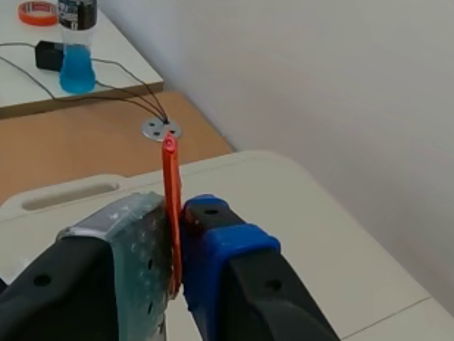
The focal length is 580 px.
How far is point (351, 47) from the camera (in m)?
0.79
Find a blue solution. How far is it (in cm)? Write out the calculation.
Position in the image: (77, 75)
Opposite edges: (77, 44), (77, 93)
Span in pixels = 93 − 44 = 49 px
Actual span ≈ 9.2 cm
Distance from the camera = focal length × actual span ÷ span in pixels = 580 × 9.2 ÷ 49 = 108.9 cm
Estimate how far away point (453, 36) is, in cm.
66.0
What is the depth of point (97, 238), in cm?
10.1
